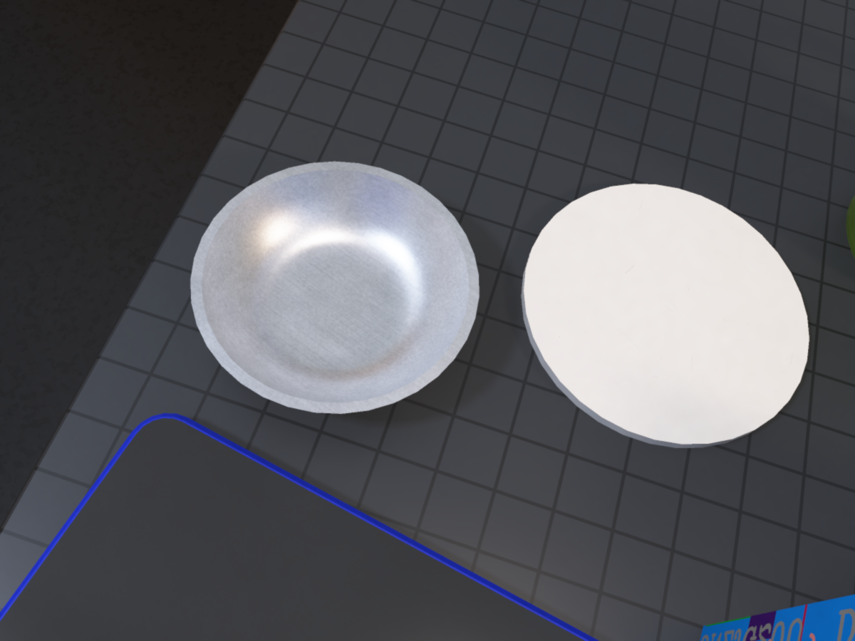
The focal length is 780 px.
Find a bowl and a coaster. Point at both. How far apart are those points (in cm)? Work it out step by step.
Bowl: pixel (334, 287), depth ≈ 23.8 cm
Coaster: pixel (665, 315), depth ≈ 24.5 cm
Difference in the image plane ≈ 10.3 cm
Depth difference = 24.5 - 23.8 = 0.7 cm
Distance = sqrt(difference in the image plane^2 + depth difference^2) = sqrt(10.3^2 + 0.7^2) = 10.3 cm
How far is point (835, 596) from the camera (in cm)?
21.6
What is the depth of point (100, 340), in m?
0.861
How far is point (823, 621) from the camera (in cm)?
15.3
